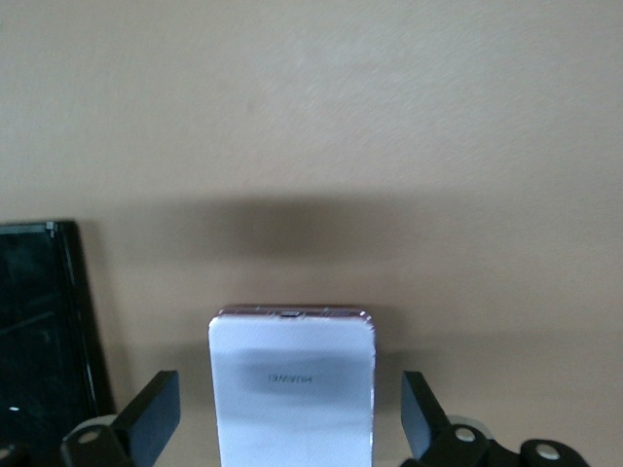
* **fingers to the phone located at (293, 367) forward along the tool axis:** 0.2 in
